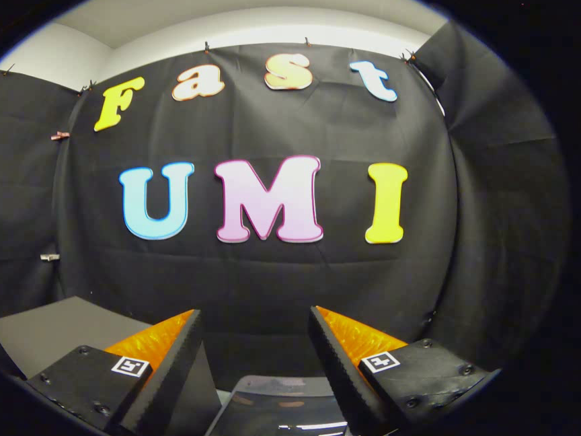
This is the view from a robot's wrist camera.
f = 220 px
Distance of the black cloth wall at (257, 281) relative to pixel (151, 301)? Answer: 47.1 cm
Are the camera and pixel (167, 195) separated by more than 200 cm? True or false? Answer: false
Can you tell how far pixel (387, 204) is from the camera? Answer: 73.9 cm
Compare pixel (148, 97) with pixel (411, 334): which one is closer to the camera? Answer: pixel (148, 97)
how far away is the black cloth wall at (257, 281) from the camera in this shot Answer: 73.7 cm
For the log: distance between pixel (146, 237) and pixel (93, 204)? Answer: 34.8 cm
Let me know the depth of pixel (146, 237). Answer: 70.1 cm
